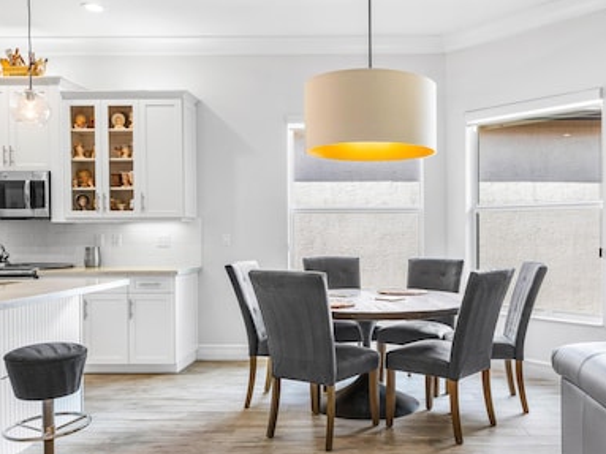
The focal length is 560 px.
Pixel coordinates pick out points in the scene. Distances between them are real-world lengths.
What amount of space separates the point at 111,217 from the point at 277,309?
257cm

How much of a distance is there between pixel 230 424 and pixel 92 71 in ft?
11.8

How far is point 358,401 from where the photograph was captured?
3.63m

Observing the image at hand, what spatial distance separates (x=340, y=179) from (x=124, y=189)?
1906 millimetres

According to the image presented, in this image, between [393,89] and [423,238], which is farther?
[423,238]

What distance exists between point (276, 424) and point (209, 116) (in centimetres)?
303

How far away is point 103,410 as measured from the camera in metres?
3.92

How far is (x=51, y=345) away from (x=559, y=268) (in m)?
3.65

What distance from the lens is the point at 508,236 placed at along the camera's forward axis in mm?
4697

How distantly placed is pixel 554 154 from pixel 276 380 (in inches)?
114

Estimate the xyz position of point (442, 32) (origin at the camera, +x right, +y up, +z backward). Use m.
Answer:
(1.24, 1.72, -4.89)

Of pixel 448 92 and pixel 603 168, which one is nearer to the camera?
pixel 603 168

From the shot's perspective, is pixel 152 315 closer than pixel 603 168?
No

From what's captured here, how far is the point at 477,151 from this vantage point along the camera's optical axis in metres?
4.87

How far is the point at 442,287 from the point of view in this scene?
14.2ft

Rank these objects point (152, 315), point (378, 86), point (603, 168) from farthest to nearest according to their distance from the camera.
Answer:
1. point (152, 315)
2. point (603, 168)
3. point (378, 86)

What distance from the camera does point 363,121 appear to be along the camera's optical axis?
9.83 feet

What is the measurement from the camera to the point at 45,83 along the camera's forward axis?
5.09m

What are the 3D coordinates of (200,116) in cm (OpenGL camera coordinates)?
(-94, 103, -537)

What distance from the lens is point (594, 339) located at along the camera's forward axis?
4064 mm

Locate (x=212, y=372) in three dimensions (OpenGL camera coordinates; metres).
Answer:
(-0.74, -1.22, -4.83)

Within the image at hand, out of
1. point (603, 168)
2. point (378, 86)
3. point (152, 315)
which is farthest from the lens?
point (152, 315)

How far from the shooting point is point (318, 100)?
3150mm
